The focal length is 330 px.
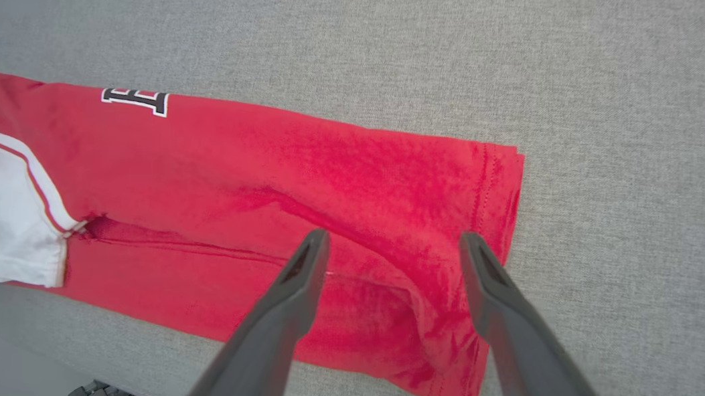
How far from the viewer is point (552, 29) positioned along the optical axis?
187 millimetres

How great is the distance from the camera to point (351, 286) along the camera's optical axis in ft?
0.619

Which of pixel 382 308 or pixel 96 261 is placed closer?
pixel 382 308

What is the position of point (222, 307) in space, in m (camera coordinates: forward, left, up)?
(0.216, 0.083, -0.070)

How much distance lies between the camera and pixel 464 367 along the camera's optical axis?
0.533 ft

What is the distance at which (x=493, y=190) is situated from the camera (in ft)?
0.545

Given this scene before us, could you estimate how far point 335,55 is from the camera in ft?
0.732

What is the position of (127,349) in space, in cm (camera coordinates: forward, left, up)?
(24.5, 16.3, -11.1)

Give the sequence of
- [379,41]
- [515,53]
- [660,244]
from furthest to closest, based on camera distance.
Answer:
[379,41], [515,53], [660,244]

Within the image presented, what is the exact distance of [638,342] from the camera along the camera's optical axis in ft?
0.480

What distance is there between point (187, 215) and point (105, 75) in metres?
0.158

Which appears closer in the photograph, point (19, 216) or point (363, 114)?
point (363, 114)

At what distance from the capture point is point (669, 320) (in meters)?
0.143

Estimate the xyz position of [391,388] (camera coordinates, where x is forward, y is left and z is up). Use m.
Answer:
(0.182, -0.022, -0.109)

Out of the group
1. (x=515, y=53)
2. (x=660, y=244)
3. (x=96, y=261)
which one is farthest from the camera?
(x=96, y=261)

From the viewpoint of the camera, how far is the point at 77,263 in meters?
0.254

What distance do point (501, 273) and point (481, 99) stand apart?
13.8 cm

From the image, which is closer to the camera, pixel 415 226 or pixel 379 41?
pixel 415 226

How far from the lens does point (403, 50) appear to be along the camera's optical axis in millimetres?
210

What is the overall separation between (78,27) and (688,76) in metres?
0.467

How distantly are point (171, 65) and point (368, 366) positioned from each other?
0.849 ft

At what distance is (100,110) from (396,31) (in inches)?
8.80

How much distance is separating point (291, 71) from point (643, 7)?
21.8 centimetres
